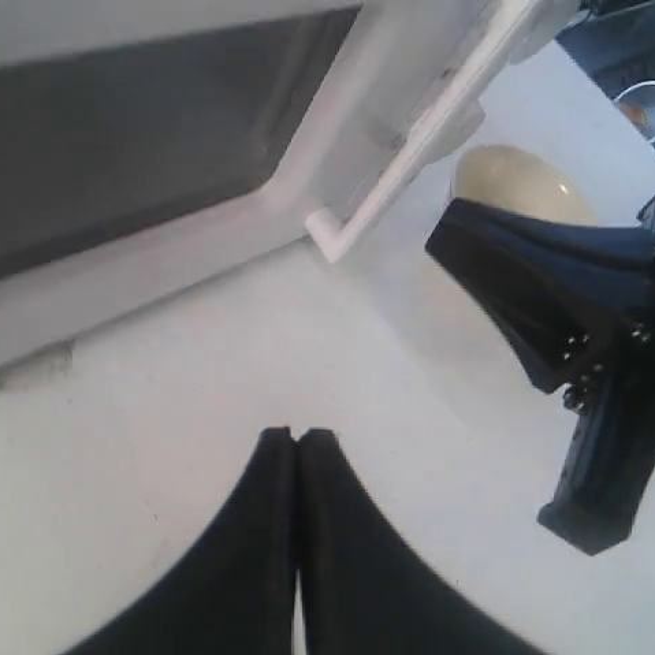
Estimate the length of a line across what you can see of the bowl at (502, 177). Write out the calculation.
Actual size ≈ 10.0 cm
Edges: (455, 166), (581, 194)
Size in pixels = √((581 - 455)² + (194 - 166)²) = 129 px
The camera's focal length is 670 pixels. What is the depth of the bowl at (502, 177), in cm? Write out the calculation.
Depth = focal length × actual size / size in pixels = 670 × 10.0 / 129 = 51.9 cm
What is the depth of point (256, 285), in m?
0.442
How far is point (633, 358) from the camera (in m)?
0.224
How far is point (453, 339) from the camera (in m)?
0.476
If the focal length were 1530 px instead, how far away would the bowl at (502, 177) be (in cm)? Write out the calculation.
Depth = focal length × actual size / size in pixels = 1530 × 10.0 / 129 = 118.6 cm
